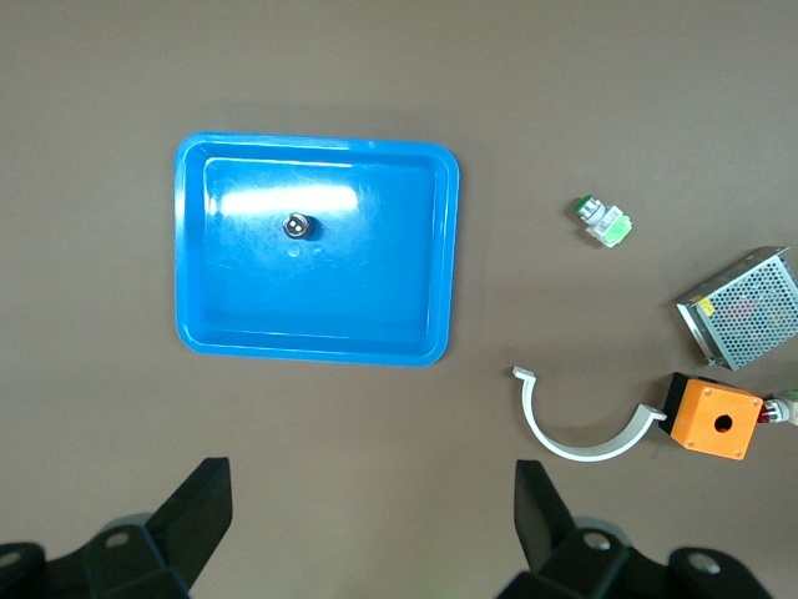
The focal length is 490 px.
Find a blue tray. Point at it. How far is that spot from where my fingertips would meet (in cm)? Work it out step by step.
Where the fingertips would meet: pixel (372, 487), depth ≈ 16.4 cm
Blue tray: pixel (358, 290), depth ≈ 60.5 cm
Forward = object depth − fingertip depth = 60.5 − 16.4 = 44.1 cm
Right of the fingertips ≈ -4.5 cm
Down from the fingertips ≈ -8.1 cm
Straight-line distance = √(forward² + right² + down²) = √(44.1² + (-4.5)² + (-8.1)²) = 45.1 cm
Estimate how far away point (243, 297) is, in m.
0.609
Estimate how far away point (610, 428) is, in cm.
62.6
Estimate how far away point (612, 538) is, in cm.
10.6
